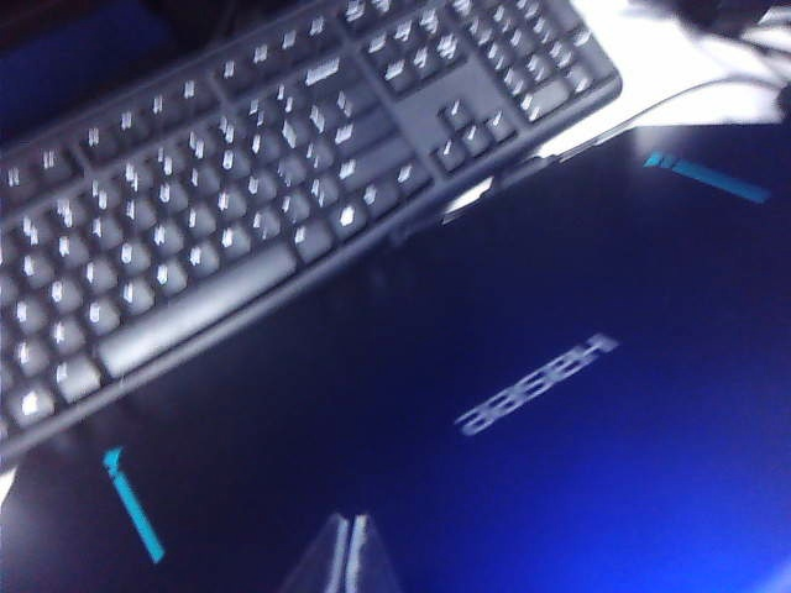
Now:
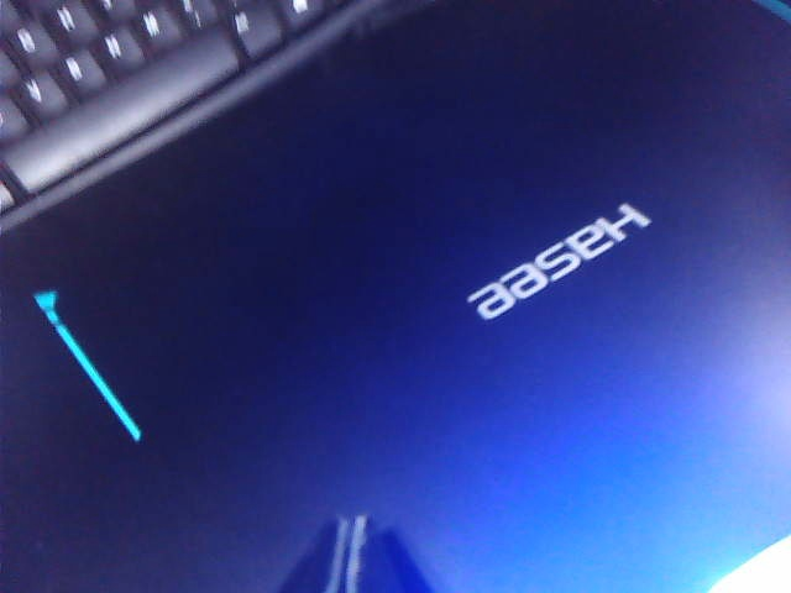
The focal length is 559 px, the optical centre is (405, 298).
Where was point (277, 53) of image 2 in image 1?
[326, 257]
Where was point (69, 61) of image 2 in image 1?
[159, 268]
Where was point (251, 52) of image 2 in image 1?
[305, 257]
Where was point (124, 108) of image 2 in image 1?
[199, 305]
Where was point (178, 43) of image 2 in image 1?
[246, 253]
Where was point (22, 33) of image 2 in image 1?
[125, 248]
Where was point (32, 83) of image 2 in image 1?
[127, 286]
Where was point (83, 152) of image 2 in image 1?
[162, 341]
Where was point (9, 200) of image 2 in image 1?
[95, 384]
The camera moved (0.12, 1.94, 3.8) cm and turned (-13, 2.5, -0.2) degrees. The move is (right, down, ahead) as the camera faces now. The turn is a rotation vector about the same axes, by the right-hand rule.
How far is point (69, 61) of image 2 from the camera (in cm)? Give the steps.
Match in image 1: (159, 268)
Lens distortion: small
Without the rotation = (159, 268) rotated by (13, -2.5, 0.2) degrees = (119, 134)
Parallax in y = 134 − 61 = 73 px
Pixels from centre = 134 − 298 = -164 px
Depth = (focal length × move down − pixels from centre × move ahead) ÷ parallax = (559 × 1.94 − (-164) × 3.8) ÷ 73 = (1084.46 − (-623.2)) ÷ 73 = 1707.66 ÷ 73 = 23.4 cm
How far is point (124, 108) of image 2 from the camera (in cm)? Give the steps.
Match in image 1: (199, 305)
Lens distortion: small
Without the rotation = (199, 305) rotated by (13, -2.5, 0.2) degrees = (166, 174)
Parallax in y = 174 − 108 = 66 px
Pixels from centre = 174 − 298 = -124 px
Depth = (focal length × move down − pixels from centre × move ahead) ÷ parallax = (559 × 1.94 − (-124) × 3.8) ÷ 66 = (1084.46 − (-471.2)) ÷ 66 = 1555.66 ÷ 66 = 23.6 cm
